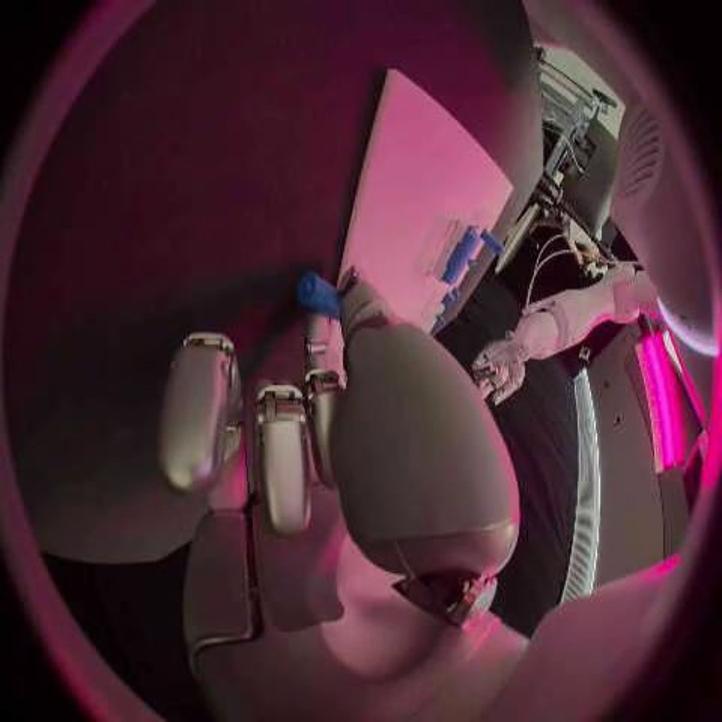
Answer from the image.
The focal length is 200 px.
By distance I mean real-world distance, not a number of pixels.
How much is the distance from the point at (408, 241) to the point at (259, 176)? 13.5 cm
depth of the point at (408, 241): 16.4 cm
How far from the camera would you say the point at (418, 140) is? 9.7 cm
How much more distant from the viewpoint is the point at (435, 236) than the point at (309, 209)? 9.5 cm
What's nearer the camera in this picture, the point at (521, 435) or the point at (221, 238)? the point at (221, 238)
